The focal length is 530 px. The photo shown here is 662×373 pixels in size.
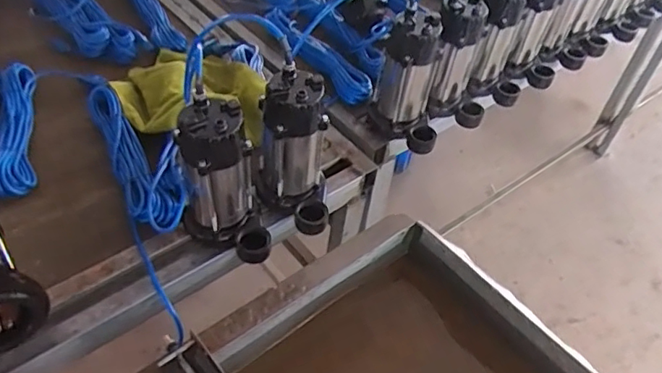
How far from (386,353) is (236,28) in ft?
2.85

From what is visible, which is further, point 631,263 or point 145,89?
point 631,263

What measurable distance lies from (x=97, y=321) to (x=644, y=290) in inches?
73.44

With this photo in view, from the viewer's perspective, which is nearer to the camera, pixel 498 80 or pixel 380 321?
pixel 380 321

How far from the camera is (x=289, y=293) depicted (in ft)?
2.76

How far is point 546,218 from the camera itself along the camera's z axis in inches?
83.60

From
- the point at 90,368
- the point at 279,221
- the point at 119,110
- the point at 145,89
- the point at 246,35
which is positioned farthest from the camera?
the point at 90,368

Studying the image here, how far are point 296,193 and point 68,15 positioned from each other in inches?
32.37

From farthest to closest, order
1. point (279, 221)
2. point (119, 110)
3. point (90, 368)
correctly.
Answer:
point (90, 368)
point (119, 110)
point (279, 221)

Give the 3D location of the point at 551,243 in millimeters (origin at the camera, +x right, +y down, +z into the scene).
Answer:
(848, 221, 2055)

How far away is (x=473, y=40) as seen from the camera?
3.515ft

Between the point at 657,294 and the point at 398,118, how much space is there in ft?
4.68

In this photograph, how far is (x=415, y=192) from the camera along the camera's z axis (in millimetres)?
2251

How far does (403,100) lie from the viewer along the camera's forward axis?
107.2 centimetres

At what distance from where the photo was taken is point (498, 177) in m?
2.20

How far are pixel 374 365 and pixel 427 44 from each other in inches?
23.17

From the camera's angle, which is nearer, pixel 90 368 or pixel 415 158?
pixel 90 368

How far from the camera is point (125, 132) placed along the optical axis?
1.04m

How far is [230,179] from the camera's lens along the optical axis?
882mm

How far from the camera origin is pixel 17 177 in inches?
36.71

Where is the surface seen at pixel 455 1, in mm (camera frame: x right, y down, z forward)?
(239, -355, 1045)

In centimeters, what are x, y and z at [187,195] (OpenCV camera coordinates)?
(-23.5, 1.5, 87.2)

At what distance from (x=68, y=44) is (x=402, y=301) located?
98.7 centimetres
